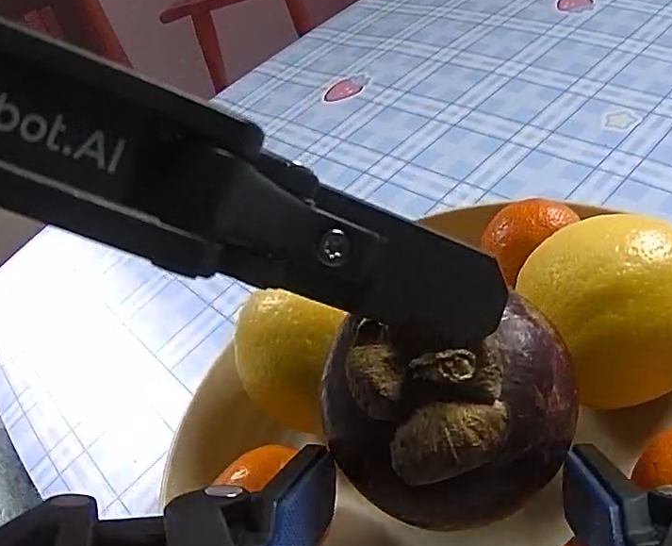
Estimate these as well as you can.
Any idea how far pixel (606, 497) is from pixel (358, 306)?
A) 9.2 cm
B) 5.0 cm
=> B
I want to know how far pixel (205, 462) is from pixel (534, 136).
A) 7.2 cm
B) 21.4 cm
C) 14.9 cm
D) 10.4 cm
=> B
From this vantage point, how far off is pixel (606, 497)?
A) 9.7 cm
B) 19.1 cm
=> A
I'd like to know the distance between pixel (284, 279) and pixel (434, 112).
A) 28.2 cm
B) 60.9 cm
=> A
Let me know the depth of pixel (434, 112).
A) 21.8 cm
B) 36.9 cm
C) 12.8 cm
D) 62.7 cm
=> B
